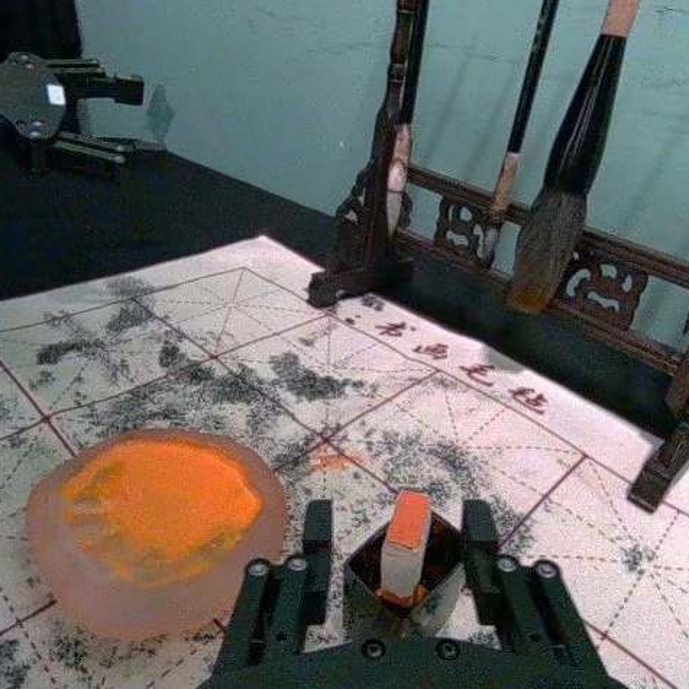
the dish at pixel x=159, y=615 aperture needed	9 cm
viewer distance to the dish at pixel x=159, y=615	19 cm
